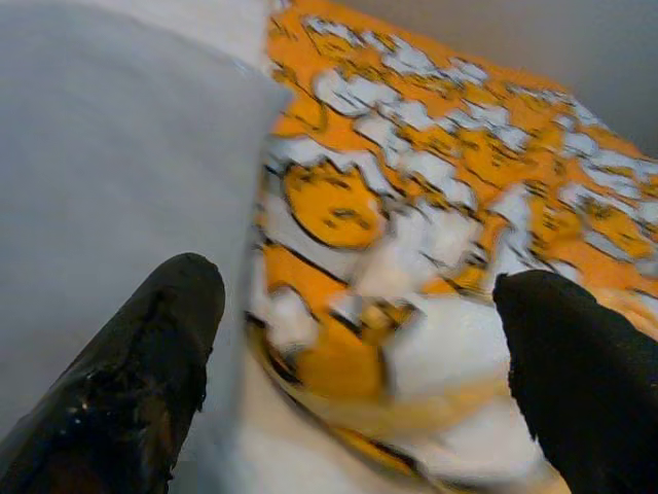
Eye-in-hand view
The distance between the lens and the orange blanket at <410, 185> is 48.3cm.
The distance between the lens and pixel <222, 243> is 20.9cm.
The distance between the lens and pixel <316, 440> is 25.8cm.
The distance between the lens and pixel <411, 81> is 77.4cm.
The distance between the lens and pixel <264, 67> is 62.3cm.
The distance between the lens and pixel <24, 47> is 20.5cm.
